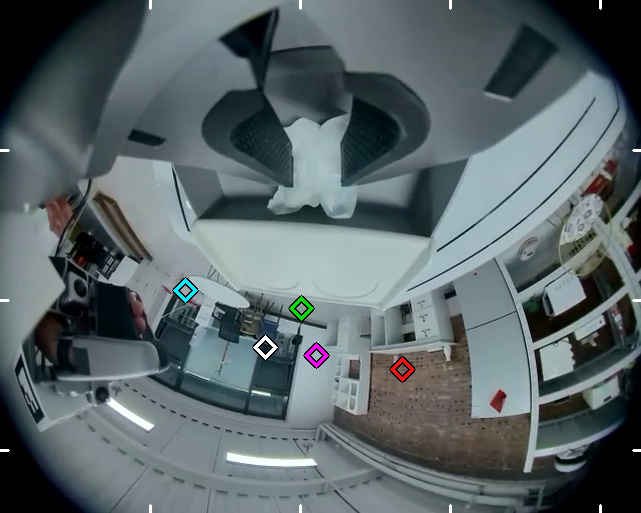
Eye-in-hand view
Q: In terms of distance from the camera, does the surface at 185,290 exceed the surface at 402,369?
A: Yes
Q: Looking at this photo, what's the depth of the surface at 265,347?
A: 345 centimetres
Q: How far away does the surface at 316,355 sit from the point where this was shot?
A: 350 centimetres
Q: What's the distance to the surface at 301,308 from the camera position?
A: 311 centimetres
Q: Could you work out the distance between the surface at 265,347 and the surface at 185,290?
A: 235 centimetres
